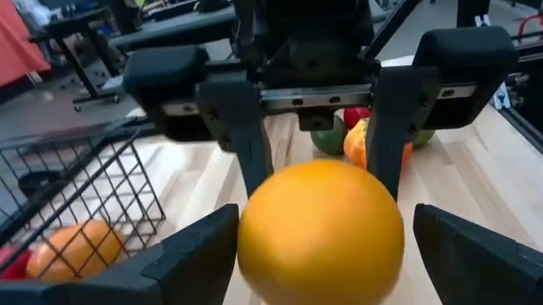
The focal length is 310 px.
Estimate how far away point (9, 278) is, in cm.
30.3
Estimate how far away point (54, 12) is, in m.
3.252
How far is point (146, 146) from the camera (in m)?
0.602
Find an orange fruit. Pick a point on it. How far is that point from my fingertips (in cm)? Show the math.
Where the fingertips would meet: at (328, 216), depth ≈ 11.0 cm
Orange fruit: at (321, 241), depth ≈ 7.5 cm
Ahead = object depth - fingertip depth = 7.5 - 11.0 = -3.5 cm
Right of the fingertips ≈ -0.5 cm
Down from the fingertips ≈ 0.0 cm
Distance = sqrt(ahead^2 + right^2 + down^2) = sqrt((-3.5)^2 + (-0.5)^2 + 0.0^2) = 3.5 cm
